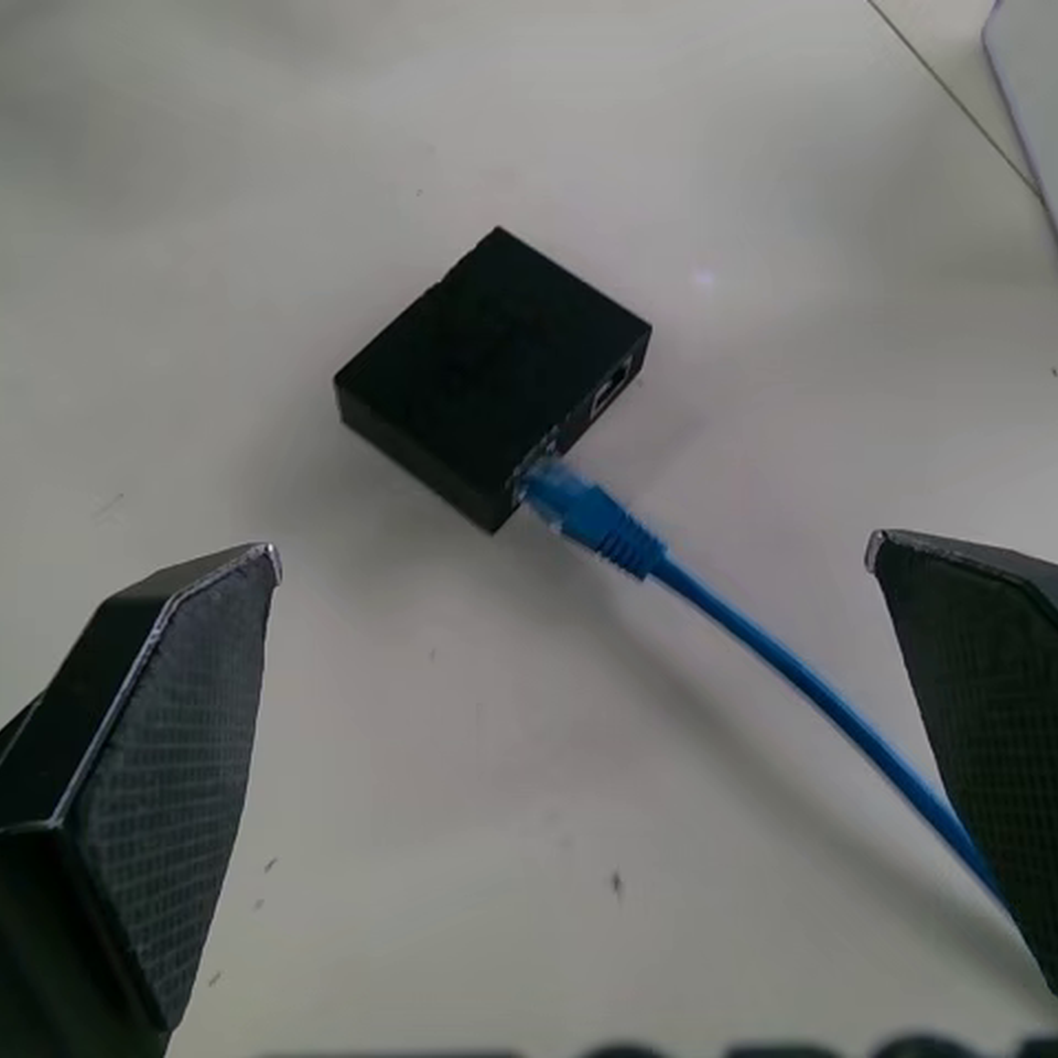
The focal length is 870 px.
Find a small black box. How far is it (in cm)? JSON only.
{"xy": [508, 358], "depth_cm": 19.2}
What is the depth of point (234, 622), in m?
0.09
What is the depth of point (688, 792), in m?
0.17
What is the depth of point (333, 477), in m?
0.20
